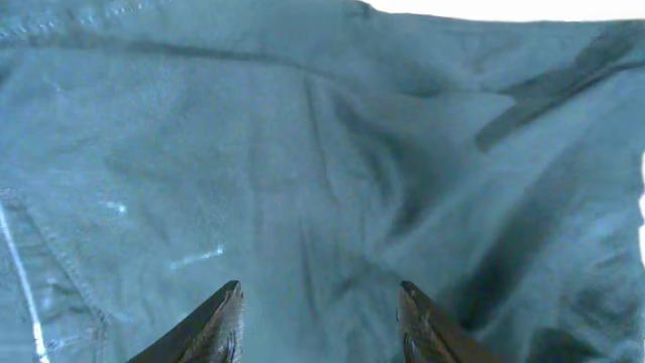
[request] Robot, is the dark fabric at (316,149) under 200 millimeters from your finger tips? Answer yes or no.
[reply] Yes.
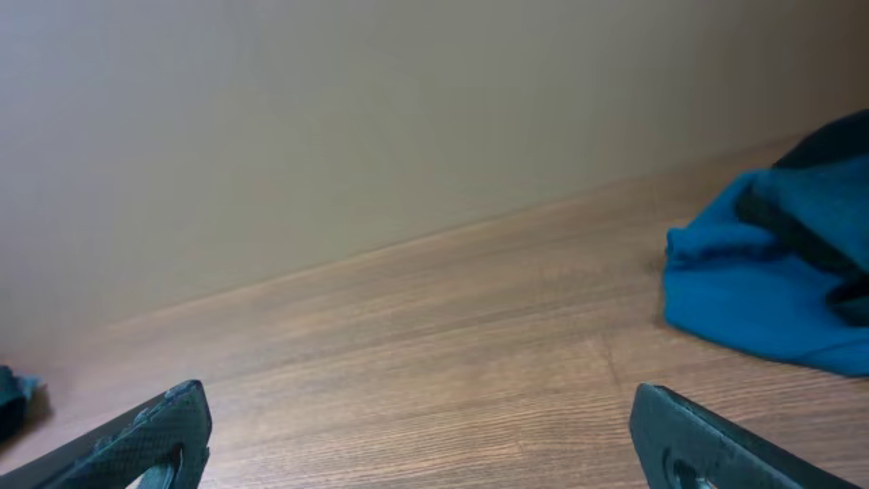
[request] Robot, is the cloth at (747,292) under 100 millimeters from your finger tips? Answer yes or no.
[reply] No.
